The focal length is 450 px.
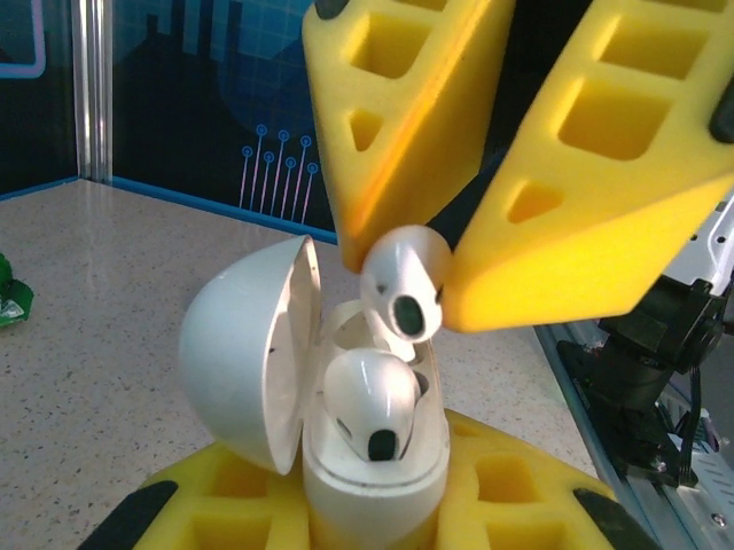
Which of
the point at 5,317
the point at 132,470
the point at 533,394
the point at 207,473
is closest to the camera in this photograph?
the point at 207,473

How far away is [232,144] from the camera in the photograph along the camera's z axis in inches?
28.48

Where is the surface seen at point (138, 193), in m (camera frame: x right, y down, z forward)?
(-0.390, -0.139, 0.756)

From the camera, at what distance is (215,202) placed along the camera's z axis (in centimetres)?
76.3

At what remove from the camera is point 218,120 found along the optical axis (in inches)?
28.00

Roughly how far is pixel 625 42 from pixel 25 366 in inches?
15.90

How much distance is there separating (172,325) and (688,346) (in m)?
0.452

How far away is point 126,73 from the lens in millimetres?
698

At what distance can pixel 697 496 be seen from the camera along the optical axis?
360 mm

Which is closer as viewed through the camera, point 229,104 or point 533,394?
point 533,394

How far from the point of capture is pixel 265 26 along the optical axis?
0.650 meters

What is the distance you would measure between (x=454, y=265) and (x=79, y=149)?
2.757ft

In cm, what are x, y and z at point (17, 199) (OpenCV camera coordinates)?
(-45.6, -9.7, 57.6)

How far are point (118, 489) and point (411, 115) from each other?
28.9 cm

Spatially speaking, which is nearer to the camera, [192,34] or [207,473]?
[207,473]

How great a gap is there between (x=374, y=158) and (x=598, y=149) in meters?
0.031

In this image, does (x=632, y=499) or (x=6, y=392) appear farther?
(x=632, y=499)

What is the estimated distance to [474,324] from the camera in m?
0.062

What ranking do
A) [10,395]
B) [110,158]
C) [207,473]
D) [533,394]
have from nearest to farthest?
[207,473] < [10,395] < [533,394] < [110,158]

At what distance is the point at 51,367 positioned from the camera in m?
0.330

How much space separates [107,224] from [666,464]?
0.664 m

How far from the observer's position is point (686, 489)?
36.5cm

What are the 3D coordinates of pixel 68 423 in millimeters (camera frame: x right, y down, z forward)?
(-197, 98, 291)
